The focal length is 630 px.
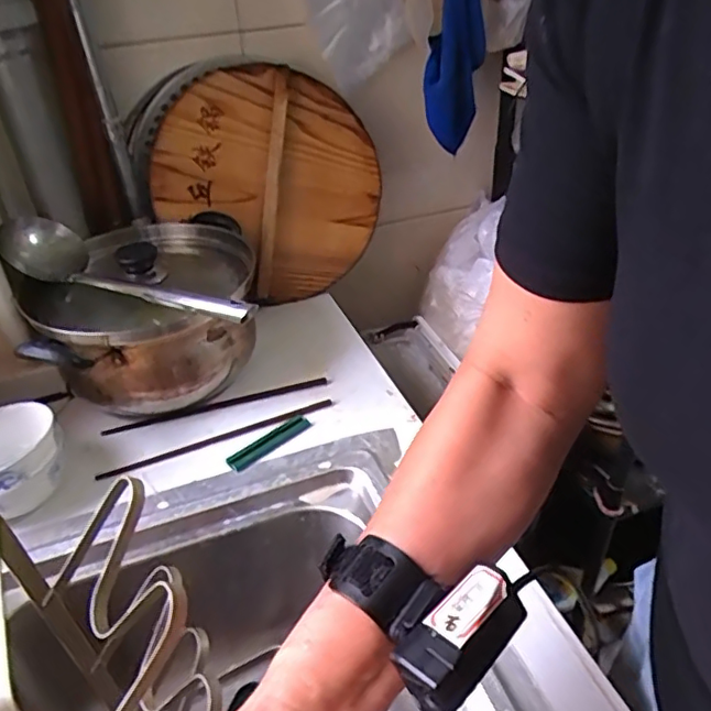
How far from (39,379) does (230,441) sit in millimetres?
258

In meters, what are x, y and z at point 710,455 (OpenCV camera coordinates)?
(0.119, 0.033, 0.210)

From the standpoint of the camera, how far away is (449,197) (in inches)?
40.58

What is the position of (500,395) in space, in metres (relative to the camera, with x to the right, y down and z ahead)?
(0.083, 0.023, 0.360)

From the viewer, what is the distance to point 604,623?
124.9 cm

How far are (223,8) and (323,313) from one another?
0.408m

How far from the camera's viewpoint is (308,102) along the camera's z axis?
83.2 cm

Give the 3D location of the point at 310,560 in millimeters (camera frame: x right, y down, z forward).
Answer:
(-45, 207, 632)

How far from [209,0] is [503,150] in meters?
0.490

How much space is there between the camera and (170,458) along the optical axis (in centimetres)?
63.3

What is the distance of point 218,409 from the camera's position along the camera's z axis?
0.691 meters

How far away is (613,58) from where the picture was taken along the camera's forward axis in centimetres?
22.7

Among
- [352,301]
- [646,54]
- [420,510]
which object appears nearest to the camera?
[646,54]

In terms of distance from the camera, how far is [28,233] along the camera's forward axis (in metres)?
0.683

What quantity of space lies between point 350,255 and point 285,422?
1.063 feet

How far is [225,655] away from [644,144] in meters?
0.599

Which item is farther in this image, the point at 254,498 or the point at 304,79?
the point at 304,79

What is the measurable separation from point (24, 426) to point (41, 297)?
0.141 m

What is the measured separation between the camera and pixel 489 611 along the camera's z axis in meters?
0.292

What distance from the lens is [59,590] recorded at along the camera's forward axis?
471 mm

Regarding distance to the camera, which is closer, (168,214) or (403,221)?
(168,214)

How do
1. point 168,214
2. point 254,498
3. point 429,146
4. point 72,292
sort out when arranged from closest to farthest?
point 254,498 < point 72,292 < point 168,214 < point 429,146

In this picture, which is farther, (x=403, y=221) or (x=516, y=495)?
(x=403, y=221)
